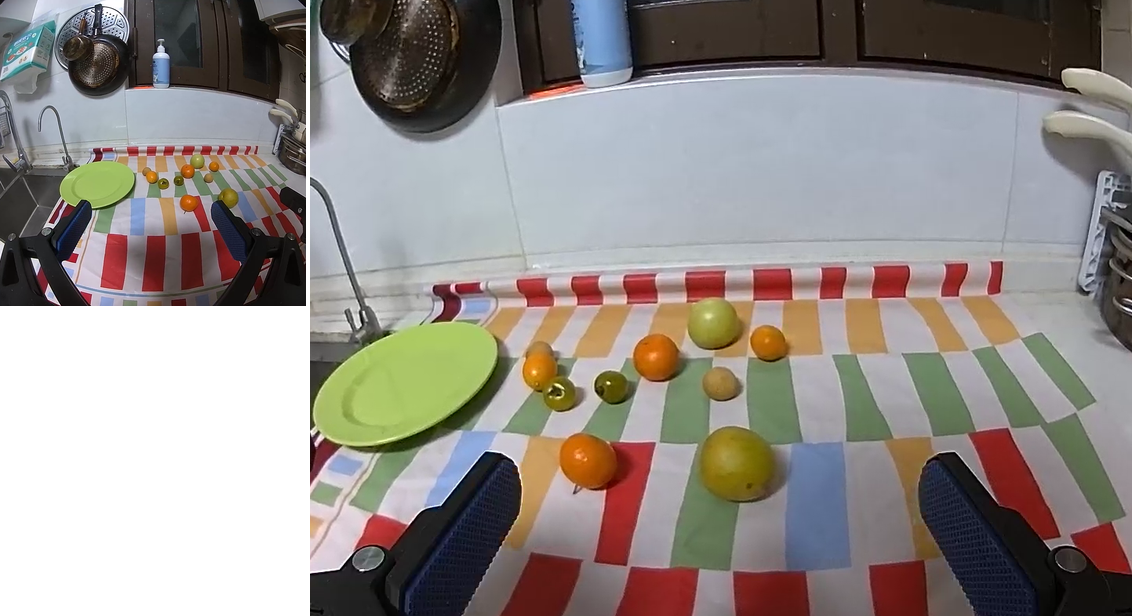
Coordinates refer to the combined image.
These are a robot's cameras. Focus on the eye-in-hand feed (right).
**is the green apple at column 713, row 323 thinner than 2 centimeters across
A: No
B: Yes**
A

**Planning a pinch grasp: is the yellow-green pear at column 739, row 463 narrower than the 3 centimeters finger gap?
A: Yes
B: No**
B

